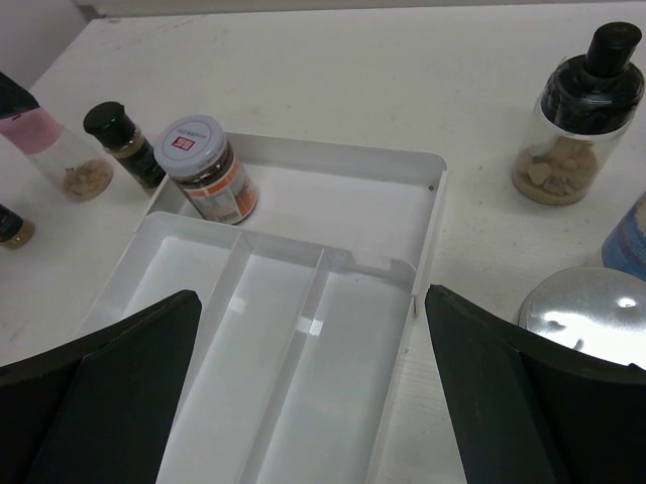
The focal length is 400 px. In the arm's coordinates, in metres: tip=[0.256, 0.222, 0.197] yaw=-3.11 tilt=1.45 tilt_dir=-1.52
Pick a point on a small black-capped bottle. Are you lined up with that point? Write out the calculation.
Small black-capped bottle: at (123, 144)
Going straight down, the gripper lands at: (369, 396)
Error right in the picture ≈ -0.211 m
Error up in the picture ≈ 0.226 m
Picture right, in the arm's axes = (cos(yaw), sin(yaw)) = (cos(-3.11), sin(-3.11)) = (-1.000, -0.032)
Picture up, in the arm's axes = (-sin(yaw), cos(yaw)) = (0.032, -1.000)
Move = error right × picture right + error up × picture up = -0.211 × (-1.000, -0.032) + 0.226 × (0.032, -1.000) = (0.218, -0.219) m
New position = tip + move = (0.256, 0.222) + (0.218, -0.219) = (0.474, 0.003) m
Length of the move = √(0.218² + (-0.219)²) = 0.309 m
Lined up (within 0.02 m)? 0.309 ≥ 0.02, so no
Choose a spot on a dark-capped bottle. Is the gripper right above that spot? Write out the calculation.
Dark-capped bottle: at (12, 227)
Going straight down, the gripper lands at: (369, 396)
Error right in the picture ≈ -0.380 m
Error up in the picture ≈ 0.193 m
Picture right, in the arm's axes = (cos(yaw), sin(yaw)) = (cos(-3.11), sin(-3.11)) = (-1.000, -0.032)
Picture up, in the arm's axes = (-sin(yaw), cos(yaw)) = (0.032, -1.000)
Move = error right × picture right + error up × picture up = -0.380 × (-1.000, -0.032) + 0.193 × (0.032, -1.000) = (0.386, -0.181) m
New position = tip + move = (0.256, 0.222) + (0.386, -0.181) = (0.642, 0.041) m
Length of the move = √(0.386² + (-0.181)²) = 0.426 m
Lined up (within 0.02 m)? 0.426 ≥ 0.02, so no
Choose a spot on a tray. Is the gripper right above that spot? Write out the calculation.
Tray: at (333, 148)
Going straight down, the gripper lands at: (369, 396)
Error right in the picture ≈ -0.014 m
Error up in the picture ≈ 0.221 m
Picture right, in the arm's axes = (cos(yaw), sin(yaw)) = (cos(-3.11), sin(-3.11)) = (-1.000, -0.032)
Picture up, in the arm's axes = (-sin(yaw), cos(yaw)) = (0.032, -1.000)
Move = error right × picture right + error up × picture up = -0.014 × (-1.000, -0.032) + 0.221 × (0.032, -1.000) = (0.021, -0.221) m
New position = tip + move = (0.256, 0.222) + (0.021, -0.221) = (0.277, 0.001) m
Length of the move = √(0.021² + (-0.221)²) = 0.222 m
Lined up (within 0.02 m)? 0.222 ≥ 0.02, so no
